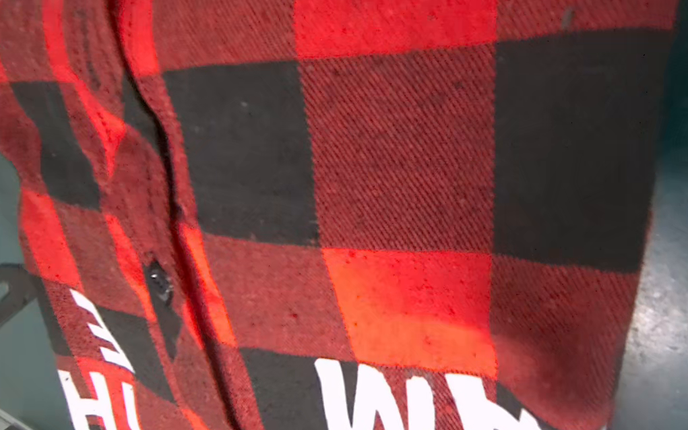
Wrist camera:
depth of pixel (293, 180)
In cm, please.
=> 12.2 centimeters.
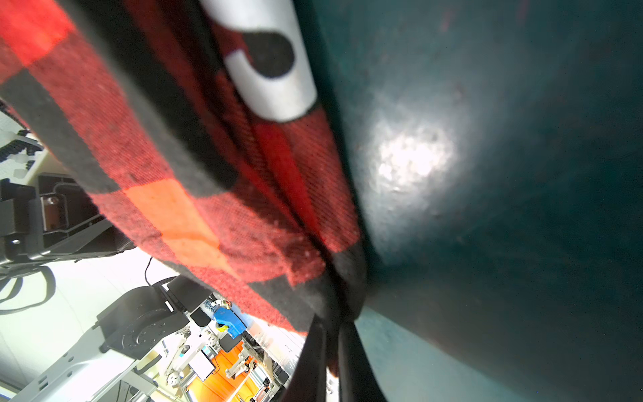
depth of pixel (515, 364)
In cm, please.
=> 6.1 centimeters.
